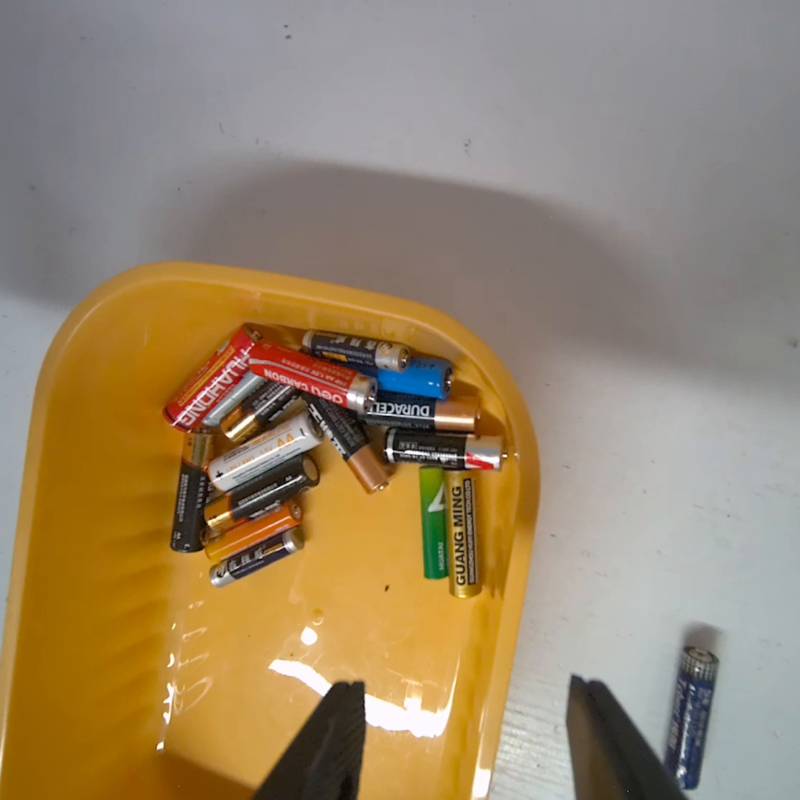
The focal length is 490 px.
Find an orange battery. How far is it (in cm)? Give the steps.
Position in the image: (241, 536)
Edges: (205, 553), (301, 510)
Span in pixels = √((301 - 205)² + (553 - 510)²) = 105 px
True span ≈ 4.7 cm
Depth = focal length × true span / span in pixels = 490 × 4.7 / 105 = 21.9 cm
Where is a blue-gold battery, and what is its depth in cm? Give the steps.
Position in the image: (424, 380)
Edges: (347, 364), (451, 380)
Span in pixels = √((451 - 347)² + (380 - 364)²) = 105 px
True span ≈ 4.1 cm
Depth = focal length × true span / span in pixels = 490 × 4.1 / 105 = 19.1 cm
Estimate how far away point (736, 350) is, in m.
0.190
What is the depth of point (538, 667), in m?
0.202
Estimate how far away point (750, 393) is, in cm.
18.9
